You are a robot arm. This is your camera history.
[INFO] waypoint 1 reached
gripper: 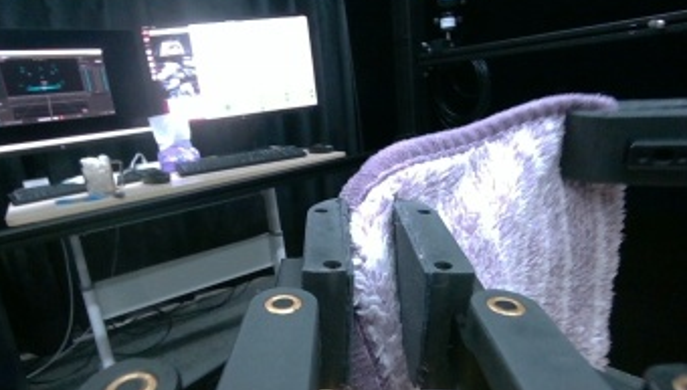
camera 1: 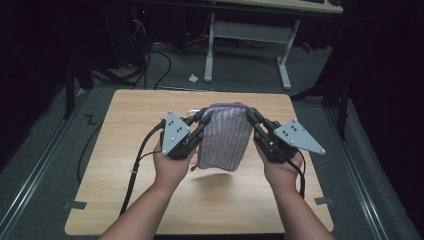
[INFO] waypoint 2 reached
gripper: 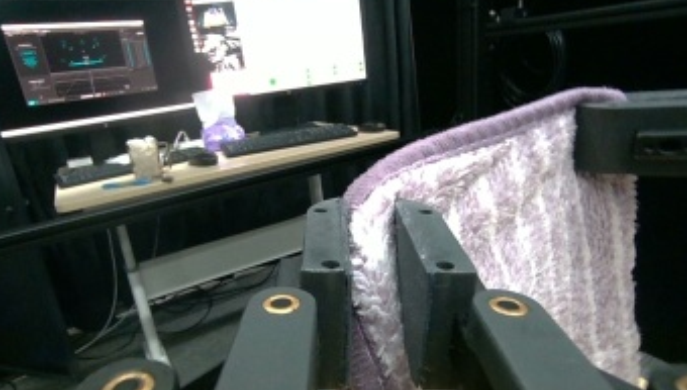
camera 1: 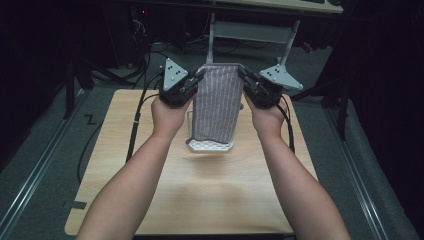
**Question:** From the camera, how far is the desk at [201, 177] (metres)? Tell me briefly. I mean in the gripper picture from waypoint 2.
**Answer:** About 1.12 m.

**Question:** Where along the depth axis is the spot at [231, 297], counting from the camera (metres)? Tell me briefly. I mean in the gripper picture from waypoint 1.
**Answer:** Looks like 2.13 m.

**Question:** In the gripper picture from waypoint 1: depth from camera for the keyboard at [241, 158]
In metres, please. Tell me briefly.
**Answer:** Maybe 1.54 m.

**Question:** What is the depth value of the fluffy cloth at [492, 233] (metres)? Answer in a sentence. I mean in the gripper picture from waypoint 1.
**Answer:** It's about 0.12 m away.

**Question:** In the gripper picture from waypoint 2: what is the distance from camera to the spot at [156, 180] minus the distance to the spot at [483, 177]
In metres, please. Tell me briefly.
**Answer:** 0.95 m behind.

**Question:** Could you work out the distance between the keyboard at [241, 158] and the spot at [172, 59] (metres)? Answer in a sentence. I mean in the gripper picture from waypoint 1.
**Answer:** I get 0.43 m.

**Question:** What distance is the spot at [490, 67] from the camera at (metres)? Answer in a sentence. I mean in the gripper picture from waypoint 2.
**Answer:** The camera is 1.35 m from the spot at [490, 67].

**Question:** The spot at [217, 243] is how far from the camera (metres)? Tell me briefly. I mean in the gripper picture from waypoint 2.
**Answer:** Close to 1.63 m.

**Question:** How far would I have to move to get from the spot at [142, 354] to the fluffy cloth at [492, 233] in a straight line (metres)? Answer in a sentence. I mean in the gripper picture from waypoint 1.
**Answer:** They're about 1.90 m apart.

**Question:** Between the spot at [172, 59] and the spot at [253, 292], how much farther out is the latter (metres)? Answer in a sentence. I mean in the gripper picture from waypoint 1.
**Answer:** I'd say 0.63 m.

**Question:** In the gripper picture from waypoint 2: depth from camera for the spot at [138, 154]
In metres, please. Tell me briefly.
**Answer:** Roughly 1.09 m.

